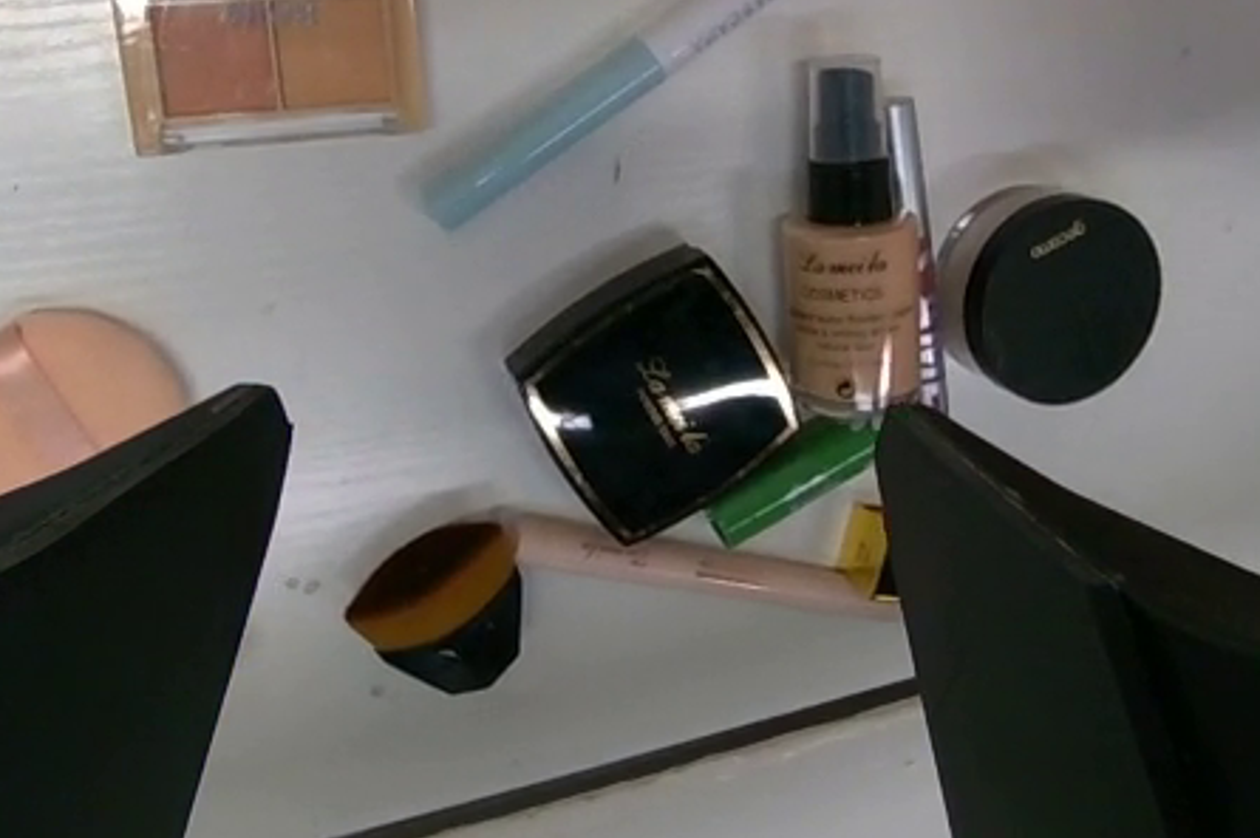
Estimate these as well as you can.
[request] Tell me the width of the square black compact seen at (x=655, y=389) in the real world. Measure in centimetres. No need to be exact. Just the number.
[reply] 7
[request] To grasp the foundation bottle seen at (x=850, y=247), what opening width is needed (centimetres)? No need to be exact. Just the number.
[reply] 3
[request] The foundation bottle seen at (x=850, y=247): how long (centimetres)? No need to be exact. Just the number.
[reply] 9
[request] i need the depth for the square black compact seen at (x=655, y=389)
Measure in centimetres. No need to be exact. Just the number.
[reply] 30
